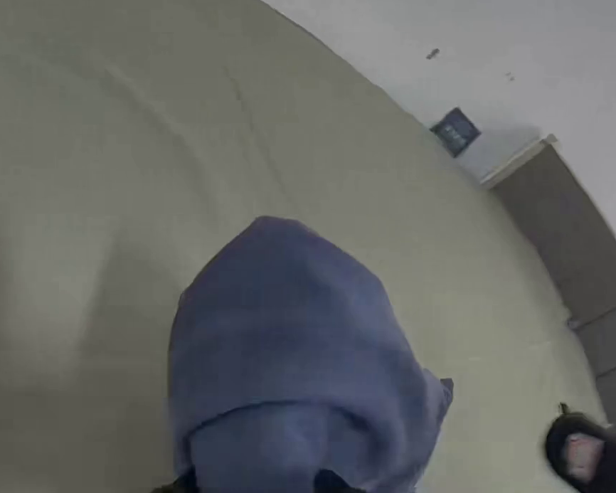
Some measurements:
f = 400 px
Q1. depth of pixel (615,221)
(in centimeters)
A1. Roughly 188.5 cm.

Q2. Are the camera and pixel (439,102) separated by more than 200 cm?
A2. No.

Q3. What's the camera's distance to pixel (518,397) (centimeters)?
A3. Roughly 47.6 cm.

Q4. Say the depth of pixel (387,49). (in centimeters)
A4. Roughly 105.0 cm.

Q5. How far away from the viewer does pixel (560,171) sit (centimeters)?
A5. Roughly 126.4 cm.

